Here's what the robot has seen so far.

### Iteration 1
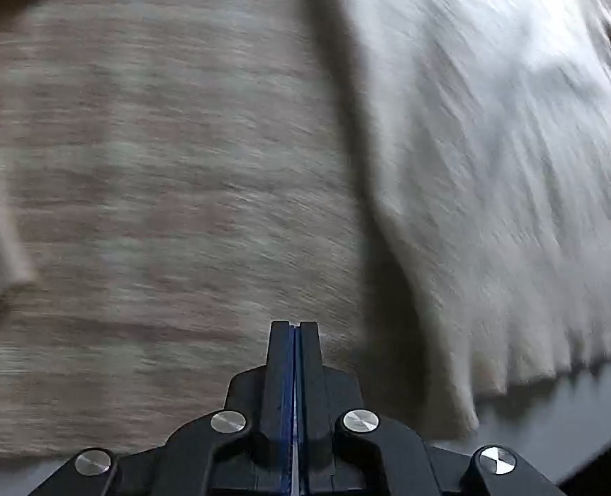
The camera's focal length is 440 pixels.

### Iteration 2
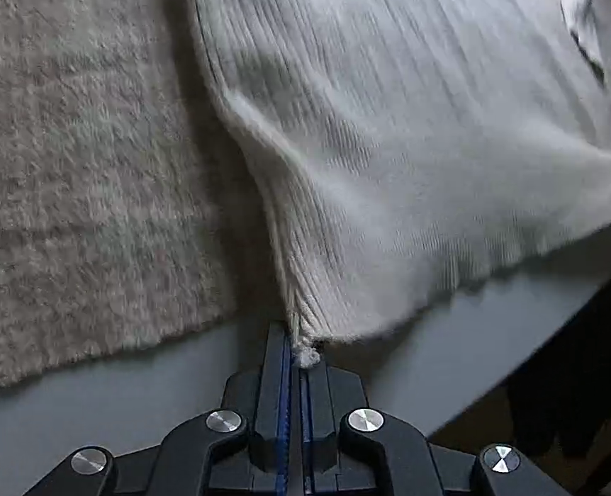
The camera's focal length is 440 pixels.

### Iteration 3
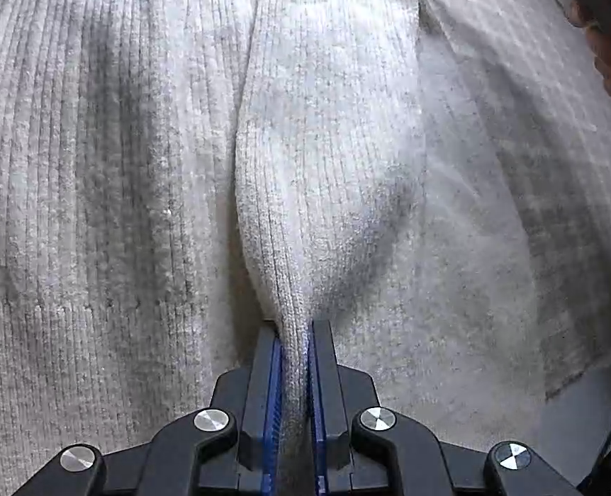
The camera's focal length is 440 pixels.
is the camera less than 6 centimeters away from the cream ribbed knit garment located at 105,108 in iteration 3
nope
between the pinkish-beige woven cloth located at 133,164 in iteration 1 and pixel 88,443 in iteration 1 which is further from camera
Looks like the pinkish-beige woven cloth located at 133,164 in iteration 1.
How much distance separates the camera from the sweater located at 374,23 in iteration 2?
It's 20.3 centimeters away.
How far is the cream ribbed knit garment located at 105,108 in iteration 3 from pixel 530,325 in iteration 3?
Best guess: 22.8 centimeters.
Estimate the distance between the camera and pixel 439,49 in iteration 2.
It's 22.2 centimeters away.
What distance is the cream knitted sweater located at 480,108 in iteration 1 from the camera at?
I'd estimate 22.5 centimeters.
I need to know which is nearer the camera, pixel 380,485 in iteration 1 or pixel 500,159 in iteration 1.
The nearer one is pixel 380,485 in iteration 1.
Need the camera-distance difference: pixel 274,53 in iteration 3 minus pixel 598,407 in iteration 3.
My estimate is -6.5 centimeters.
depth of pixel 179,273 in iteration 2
Looks like 13.5 centimeters.
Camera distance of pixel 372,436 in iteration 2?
About 7.6 centimeters from the camera.
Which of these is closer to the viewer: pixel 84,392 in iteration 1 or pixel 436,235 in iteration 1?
Pixel 84,392 in iteration 1 sits closer.
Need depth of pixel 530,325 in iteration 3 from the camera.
Somewhere near 21.7 centimeters.
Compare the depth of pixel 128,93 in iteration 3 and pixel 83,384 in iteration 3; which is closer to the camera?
That would be pixel 83,384 in iteration 3.
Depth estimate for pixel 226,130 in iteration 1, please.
Roughly 16.9 centimeters.
